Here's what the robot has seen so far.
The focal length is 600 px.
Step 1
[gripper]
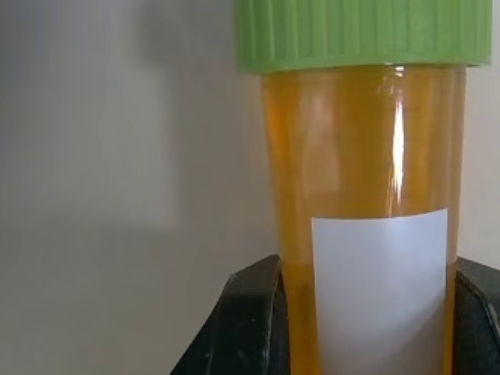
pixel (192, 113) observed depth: 0.107 m
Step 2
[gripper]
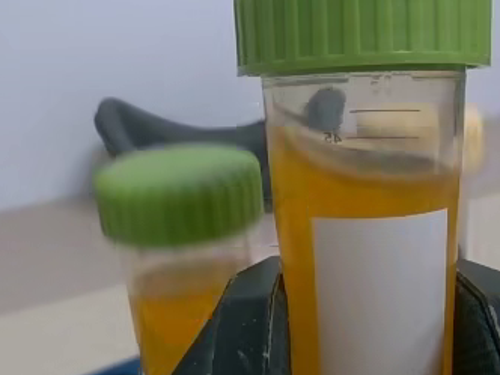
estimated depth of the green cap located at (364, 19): 0.069 m
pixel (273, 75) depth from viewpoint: 0.078 m
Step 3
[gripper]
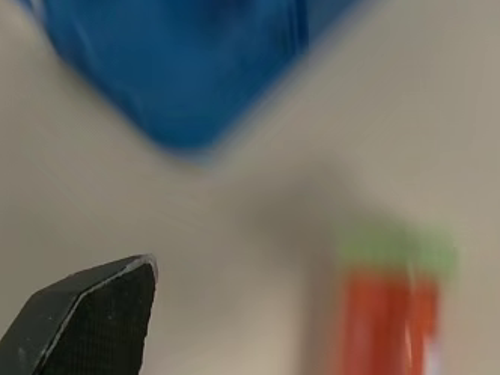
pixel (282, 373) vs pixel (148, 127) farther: pixel (148, 127)
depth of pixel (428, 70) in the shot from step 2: 0.072 m
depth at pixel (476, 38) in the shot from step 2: 0.074 m
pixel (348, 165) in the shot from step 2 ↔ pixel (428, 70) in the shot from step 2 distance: 0.015 m
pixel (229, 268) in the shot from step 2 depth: 0.126 m
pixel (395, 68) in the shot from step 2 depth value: 0.071 m
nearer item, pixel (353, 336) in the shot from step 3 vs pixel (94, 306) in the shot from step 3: pixel (94, 306) in the shot from step 3
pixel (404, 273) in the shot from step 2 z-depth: 0.075 m
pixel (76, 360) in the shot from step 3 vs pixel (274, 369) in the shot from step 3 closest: pixel (76, 360) in the shot from step 3
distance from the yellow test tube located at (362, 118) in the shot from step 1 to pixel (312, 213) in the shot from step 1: 0.014 m
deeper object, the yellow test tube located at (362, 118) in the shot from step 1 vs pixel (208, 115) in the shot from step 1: pixel (208, 115) in the shot from step 1
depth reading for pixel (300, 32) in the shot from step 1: 0.073 m
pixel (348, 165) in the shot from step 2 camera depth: 0.074 m
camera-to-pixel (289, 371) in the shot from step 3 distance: 0.164 m
